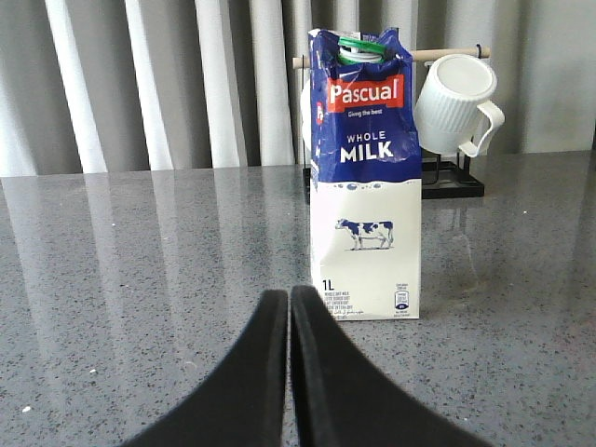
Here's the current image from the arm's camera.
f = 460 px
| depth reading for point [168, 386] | 0.281 meters. |
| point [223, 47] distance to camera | 0.712 meters. |
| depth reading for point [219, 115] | 0.754 meters. |
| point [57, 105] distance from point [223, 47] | 0.306 meters. |
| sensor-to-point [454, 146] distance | 0.570 meters. |
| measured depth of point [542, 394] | 0.262 meters. |
